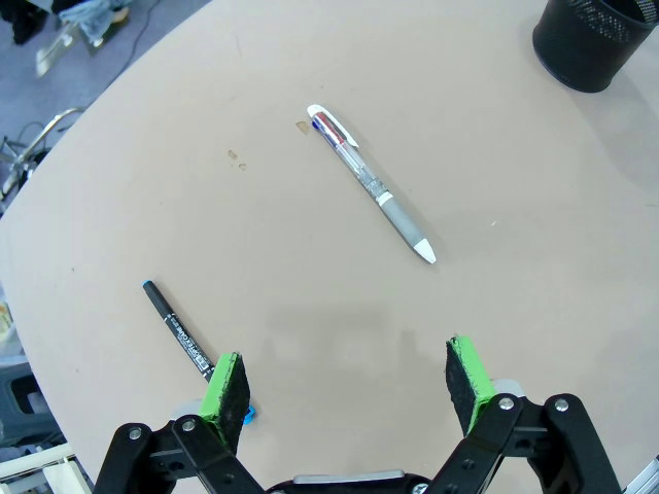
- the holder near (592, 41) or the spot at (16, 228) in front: the holder near (592, 41)
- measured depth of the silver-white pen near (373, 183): 9.7 inches
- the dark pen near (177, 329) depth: 10.1 inches
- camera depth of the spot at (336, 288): 9.9 inches
